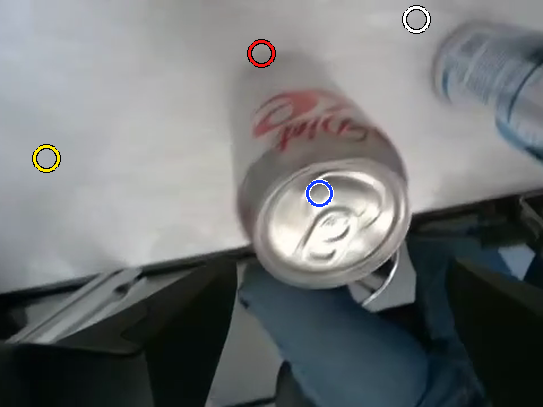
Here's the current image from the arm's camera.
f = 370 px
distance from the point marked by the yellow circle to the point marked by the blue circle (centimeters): 19
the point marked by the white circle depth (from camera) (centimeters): 21
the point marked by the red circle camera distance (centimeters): 21
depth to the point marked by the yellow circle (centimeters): 23
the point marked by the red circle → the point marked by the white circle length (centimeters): 9
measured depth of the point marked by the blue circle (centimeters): 12
